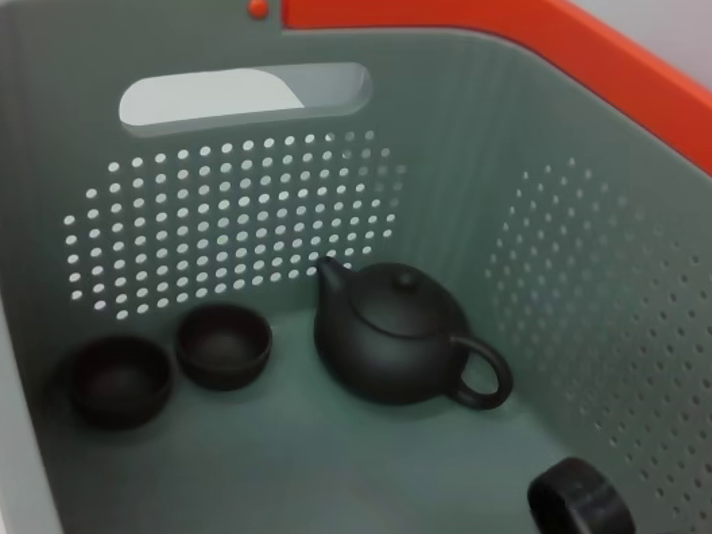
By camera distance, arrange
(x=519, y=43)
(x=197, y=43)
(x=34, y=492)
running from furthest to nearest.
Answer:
(x=519, y=43) > (x=197, y=43) > (x=34, y=492)

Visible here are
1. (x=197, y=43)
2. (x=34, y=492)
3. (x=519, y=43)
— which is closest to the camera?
(x=34, y=492)

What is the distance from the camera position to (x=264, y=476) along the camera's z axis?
370 mm

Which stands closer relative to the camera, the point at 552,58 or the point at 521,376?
the point at 552,58

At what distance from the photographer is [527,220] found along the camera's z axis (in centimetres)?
40.0

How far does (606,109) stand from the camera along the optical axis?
0.34 m

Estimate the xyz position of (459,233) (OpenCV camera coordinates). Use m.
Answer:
(0.056, -0.018, 0.440)

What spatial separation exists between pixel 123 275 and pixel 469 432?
7.26 inches

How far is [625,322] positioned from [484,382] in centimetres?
9.1

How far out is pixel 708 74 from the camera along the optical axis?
40.8cm

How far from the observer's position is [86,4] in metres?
0.29

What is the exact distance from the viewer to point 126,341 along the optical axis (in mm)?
391

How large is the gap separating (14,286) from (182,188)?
80 mm

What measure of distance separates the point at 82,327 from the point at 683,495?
0.28 meters

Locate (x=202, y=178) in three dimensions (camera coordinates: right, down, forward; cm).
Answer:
(-6.8, -3.9, 36.4)

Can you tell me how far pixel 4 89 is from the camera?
287 millimetres

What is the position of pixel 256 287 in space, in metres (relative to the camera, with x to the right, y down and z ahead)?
(-0.052, 0.011, 0.424)

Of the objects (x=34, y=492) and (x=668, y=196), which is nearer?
(x=34, y=492)

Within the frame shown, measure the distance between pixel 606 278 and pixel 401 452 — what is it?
0.13m

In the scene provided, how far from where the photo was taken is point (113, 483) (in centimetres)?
35.5

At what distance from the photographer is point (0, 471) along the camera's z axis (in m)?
0.18

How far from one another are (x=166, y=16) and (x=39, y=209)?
0.305 feet

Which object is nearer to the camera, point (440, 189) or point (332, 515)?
point (332, 515)
